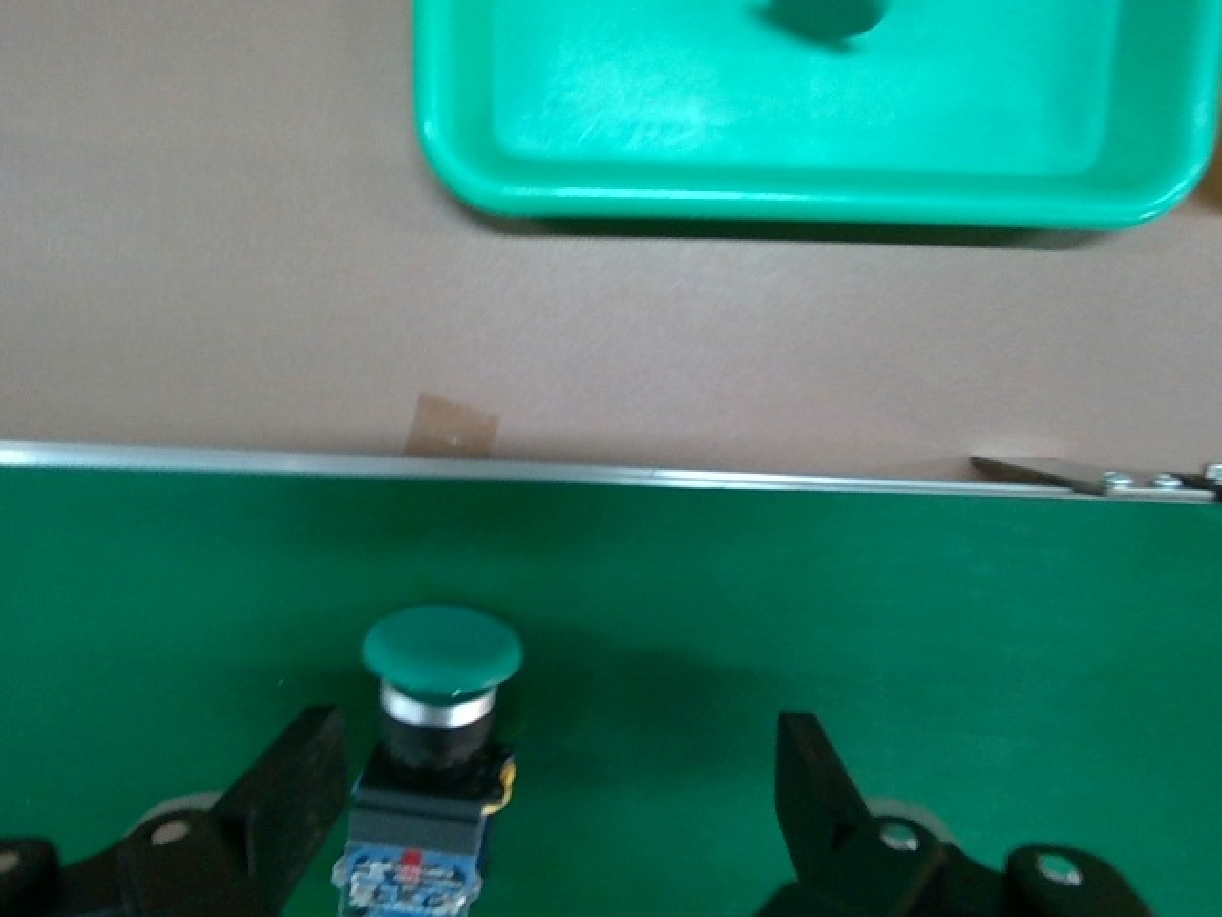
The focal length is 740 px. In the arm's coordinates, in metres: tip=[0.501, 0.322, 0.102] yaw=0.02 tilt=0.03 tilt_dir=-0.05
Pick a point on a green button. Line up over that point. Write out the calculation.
Green button: pixel (442, 660)
Where the gripper would land: (570, 662)
Offset right in the image ≈ -0.032 m
Offset up in the image ≈ 0.008 m
Image right, in the arm's axes = (cos(yaw), sin(yaw)) = (cos(0.02), sin(0.02)) = (1.000, 0.020)
Image up, in the arm's axes = (-sin(yaw), cos(yaw)) = (-0.020, 1.000)
Move = offset right × image right + offset up × image up = -0.032 × (1.000, 0.020) + 0.008 × (-0.020, 1.000) = (-0.032, 0.007) m
Target = tip + move = (0.501, 0.322) + (-0.032, 0.007) = (0.469, 0.329) m
Length of the move = √((-0.032)² + 0.007²) = 0.033 m
Lined up already (within 0.02 m)? 0.033 ≥ 0.02, so no
